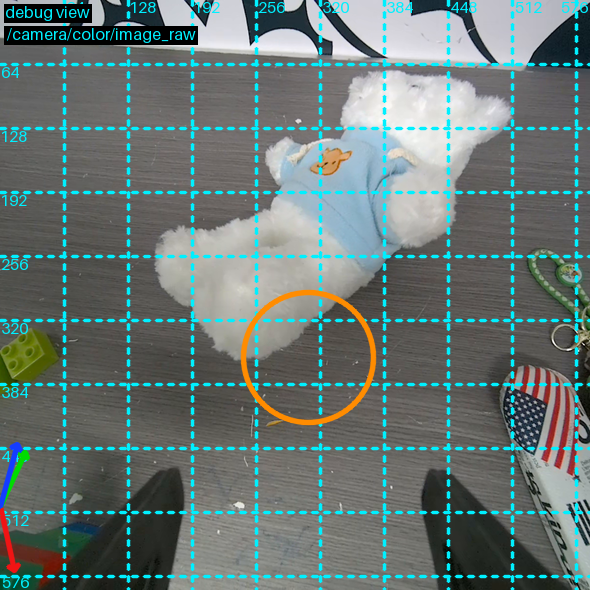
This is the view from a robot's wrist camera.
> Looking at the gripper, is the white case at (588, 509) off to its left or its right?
Right.
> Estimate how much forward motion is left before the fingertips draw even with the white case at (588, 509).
Around 80 millimetres.
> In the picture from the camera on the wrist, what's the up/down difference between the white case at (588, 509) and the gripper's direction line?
133 millimetres down.
